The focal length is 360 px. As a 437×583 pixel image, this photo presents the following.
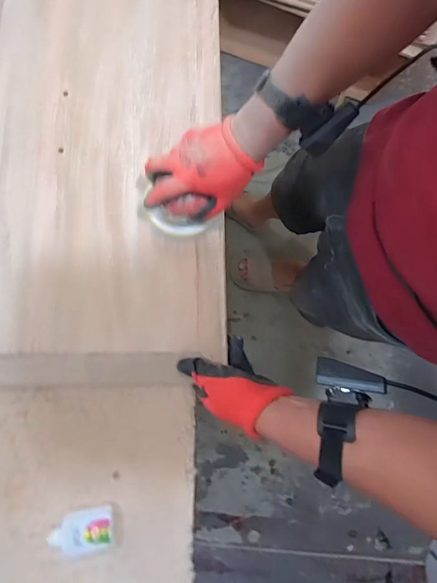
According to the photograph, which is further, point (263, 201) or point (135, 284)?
point (263, 201)

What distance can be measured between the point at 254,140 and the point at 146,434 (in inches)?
15.86

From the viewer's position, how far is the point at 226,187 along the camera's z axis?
16.51 inches

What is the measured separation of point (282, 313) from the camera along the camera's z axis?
4.379ft

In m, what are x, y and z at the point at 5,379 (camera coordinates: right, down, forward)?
(-0.282, 0.107, 0.493)

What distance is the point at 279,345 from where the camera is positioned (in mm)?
1297

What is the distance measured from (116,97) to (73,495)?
551mm

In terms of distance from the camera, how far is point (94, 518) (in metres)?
0.508

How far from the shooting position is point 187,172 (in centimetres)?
40.4

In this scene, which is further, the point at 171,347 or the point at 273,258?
the point at 273,258

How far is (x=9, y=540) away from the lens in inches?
20.13

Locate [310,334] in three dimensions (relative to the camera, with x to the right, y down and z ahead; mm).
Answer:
(304, 120, 1335)

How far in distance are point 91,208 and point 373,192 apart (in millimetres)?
373

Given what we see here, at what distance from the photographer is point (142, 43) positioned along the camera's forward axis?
0.508 m

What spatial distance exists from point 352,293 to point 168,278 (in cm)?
26.6

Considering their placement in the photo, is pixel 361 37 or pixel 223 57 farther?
pixel 223 57

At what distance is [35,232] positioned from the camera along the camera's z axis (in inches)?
19.23

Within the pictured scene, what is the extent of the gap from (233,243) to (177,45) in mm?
798

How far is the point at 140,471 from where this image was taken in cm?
52.9

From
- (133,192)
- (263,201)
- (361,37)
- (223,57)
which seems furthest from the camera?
(223,57)

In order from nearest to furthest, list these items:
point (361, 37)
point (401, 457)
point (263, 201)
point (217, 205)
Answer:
point (361, 37)
point (401, 457)
point (217, 205)
point (263, 201)

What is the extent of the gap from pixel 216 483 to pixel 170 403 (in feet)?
2.824

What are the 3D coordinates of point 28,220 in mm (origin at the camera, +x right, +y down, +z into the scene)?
(-272, -105, 485)
